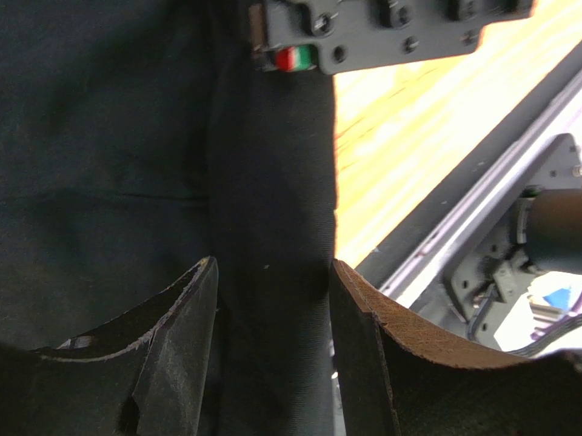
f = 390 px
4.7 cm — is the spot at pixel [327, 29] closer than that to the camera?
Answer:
No
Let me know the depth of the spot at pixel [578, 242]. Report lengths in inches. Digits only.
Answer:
10.5
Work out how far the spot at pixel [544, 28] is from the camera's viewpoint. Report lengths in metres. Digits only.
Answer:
0.340
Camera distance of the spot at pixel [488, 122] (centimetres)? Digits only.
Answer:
29.9
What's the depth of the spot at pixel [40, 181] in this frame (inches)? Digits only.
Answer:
5.6
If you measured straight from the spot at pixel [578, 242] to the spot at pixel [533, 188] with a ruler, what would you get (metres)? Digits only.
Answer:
0.058
